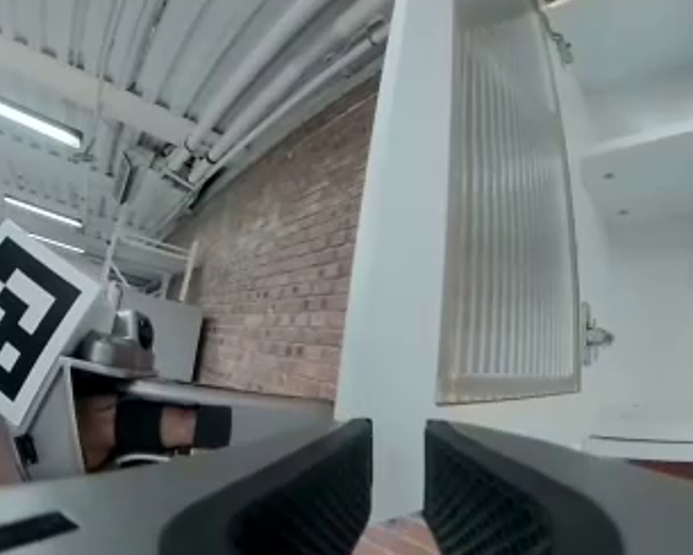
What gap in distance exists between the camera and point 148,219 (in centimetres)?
394.9

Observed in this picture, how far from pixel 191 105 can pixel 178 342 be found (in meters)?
1.661

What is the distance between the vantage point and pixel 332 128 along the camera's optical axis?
151.6 cm

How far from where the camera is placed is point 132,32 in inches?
64.77

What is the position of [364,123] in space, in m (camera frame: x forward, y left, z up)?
(1.306, -0.061, 0.618)

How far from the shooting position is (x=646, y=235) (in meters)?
0.406

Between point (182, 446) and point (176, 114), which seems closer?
point (182, 446)

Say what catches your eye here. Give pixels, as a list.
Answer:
- door [476,194]
- desk [271,419]

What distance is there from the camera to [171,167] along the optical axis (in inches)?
100.16

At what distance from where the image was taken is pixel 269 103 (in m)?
1.617

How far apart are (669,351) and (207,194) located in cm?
332.5

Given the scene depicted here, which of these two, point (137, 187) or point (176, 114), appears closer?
point (176, 114)

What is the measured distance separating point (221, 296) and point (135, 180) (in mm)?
1882

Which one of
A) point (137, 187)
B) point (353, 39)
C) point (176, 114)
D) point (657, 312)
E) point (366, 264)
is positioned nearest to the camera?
point (366, 264)

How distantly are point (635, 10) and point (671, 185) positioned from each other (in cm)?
26.9

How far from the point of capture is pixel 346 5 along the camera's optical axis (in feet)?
3.948

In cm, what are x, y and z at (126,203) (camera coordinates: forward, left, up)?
(360.6, 251.6, 79.6)

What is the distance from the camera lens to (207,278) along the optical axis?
93.07 inches
